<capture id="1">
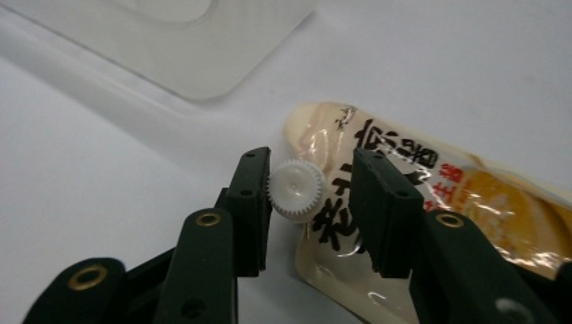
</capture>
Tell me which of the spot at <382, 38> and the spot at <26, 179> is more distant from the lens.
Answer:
The spot at <382, 38>
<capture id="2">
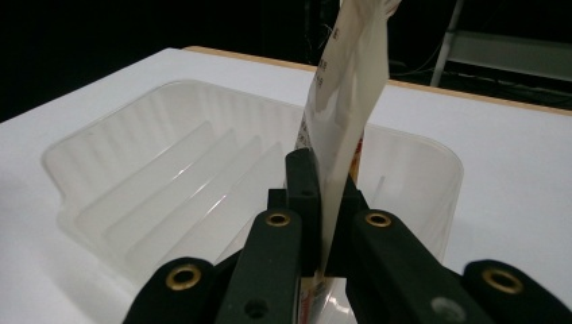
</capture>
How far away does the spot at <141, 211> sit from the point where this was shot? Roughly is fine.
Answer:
198 mm
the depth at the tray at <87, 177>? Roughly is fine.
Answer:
212 mm
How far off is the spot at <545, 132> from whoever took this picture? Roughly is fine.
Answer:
319 mm
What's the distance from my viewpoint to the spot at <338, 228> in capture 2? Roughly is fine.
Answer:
82 mm
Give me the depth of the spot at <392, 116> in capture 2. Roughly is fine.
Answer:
355 mm
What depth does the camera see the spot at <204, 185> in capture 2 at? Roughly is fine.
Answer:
223 mm
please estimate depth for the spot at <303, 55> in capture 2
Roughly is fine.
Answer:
1637 mm
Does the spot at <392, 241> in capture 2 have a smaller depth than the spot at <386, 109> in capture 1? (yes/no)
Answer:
Yes
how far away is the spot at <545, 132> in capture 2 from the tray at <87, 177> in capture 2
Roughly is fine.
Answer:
445 mm
